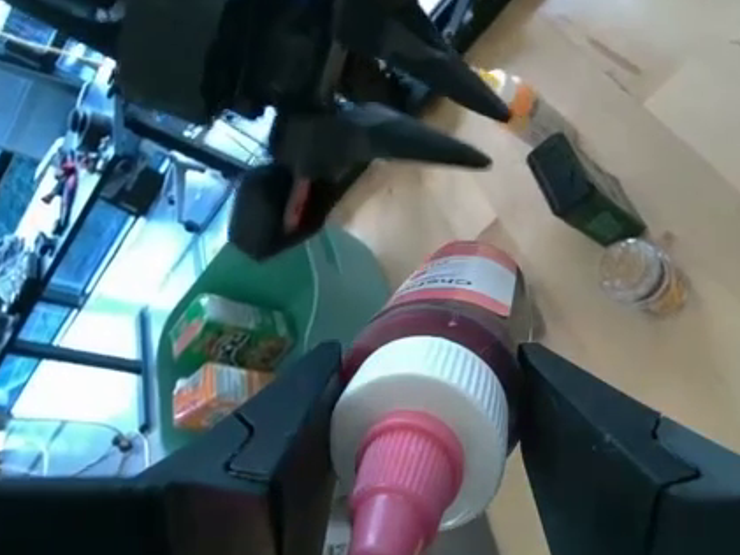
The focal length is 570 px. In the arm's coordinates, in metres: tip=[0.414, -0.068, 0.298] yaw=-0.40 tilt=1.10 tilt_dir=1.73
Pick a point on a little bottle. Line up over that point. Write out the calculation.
Little bottle: pixel (447, 290)
Where the gripper would land: (425, 368)
Offset right in the image ≈ 0.007 m
Offset up in the image ≈ 0.014 m
Image right, in the arm's axes = (cos(yaw), sin(yaw)) = (cos(-0.40), sin(-0.40)) = (0.921, -0.389)
Image up, in the arm's axes = (-sin(yaw), cos(yaw)) = (0.389, 0.921)
Move = offset right × image right + offset up × image up = 0.007 × (0.921, -0.389) + 0.014 × (0.389, 0.921) = (0.012, 0.010) m
New position = tip + move = (0.414, -0.068) + (0.012, 0.010) = (0.426, -0.058) m
Distance to move = √(0.012² + 0.010²) = 0.016 m
Lined up before the move (within 0.02 m)? 0.016 < 0.02, so yes
